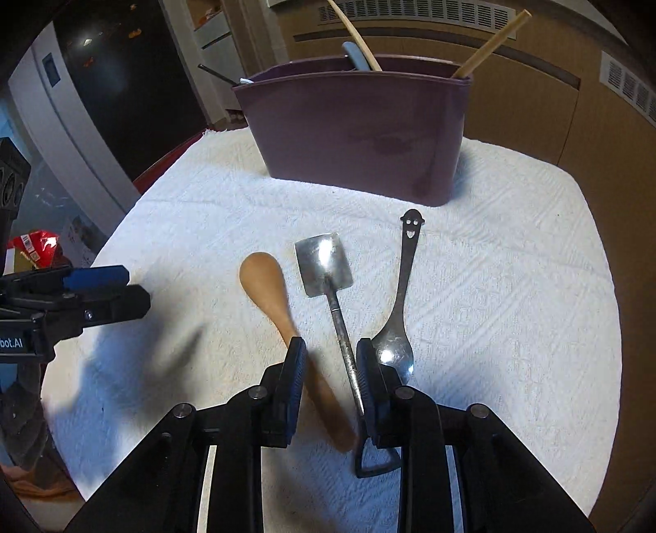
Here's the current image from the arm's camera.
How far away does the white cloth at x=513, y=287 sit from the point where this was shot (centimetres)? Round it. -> About 14 cm
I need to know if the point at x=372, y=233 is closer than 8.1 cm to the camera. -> No
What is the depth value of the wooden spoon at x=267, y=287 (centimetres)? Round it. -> About 16 cm
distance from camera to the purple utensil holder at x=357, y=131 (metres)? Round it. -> About 0.16 m
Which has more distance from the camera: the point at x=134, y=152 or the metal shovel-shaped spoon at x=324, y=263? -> The point at x=134, y=152
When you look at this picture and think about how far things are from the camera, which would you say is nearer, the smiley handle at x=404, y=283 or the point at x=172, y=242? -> The smiley handle at x=404, y=283
